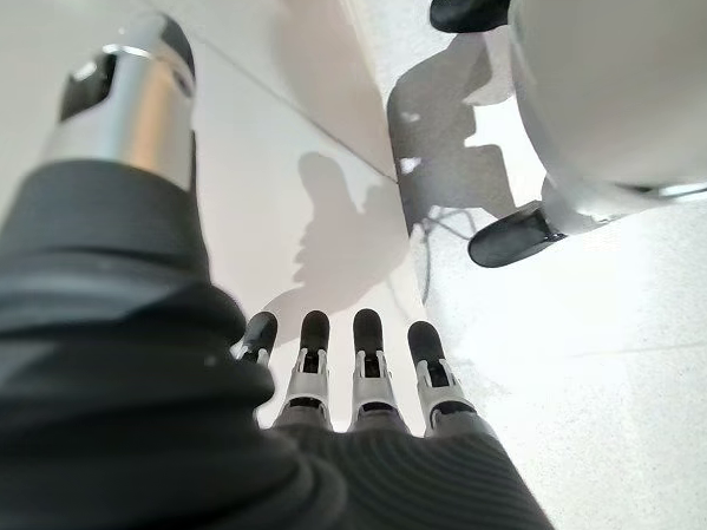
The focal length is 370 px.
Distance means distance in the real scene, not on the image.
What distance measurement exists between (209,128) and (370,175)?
28.1 cm

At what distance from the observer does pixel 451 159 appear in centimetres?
57.6

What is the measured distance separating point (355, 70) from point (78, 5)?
0.387 meters

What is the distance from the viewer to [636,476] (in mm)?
518

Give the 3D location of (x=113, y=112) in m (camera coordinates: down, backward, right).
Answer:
(-0.025, -0.059, -0.040)

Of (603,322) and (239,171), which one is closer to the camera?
(239,171)

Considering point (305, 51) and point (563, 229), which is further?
point (563, 229)

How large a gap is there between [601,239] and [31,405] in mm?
605

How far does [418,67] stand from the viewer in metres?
0.586

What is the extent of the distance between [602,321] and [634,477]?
0.645 feet

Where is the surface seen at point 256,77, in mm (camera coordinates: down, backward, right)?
(-107, -207, -55)

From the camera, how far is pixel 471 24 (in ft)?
1.840

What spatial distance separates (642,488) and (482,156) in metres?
0.476

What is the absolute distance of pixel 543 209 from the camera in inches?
20.34

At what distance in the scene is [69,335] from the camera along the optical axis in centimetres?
4.5

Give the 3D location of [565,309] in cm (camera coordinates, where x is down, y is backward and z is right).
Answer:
(6.0, -53.6, 28.6)

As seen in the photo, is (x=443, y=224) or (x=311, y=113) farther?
(x=443, y=224)

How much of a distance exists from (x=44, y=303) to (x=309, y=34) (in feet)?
1.079

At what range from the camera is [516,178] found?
551mm

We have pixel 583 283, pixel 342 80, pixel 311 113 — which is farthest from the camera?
pixel 583 283

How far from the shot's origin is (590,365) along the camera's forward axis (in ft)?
1.739

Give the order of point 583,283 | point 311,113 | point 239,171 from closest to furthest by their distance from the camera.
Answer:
point 239,171, point 311,113, point 583,283

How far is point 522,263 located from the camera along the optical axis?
55.5cm
